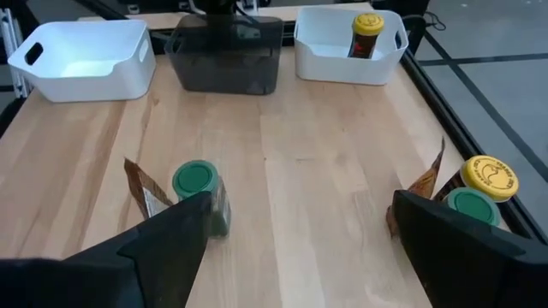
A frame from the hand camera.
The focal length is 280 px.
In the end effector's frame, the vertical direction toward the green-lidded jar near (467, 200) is down.
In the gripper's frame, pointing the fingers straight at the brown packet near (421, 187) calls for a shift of 14.9 cm right and 8.5 cm down.
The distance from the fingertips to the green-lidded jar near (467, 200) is 22.6 cm.
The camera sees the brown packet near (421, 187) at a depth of 30.4 cm.
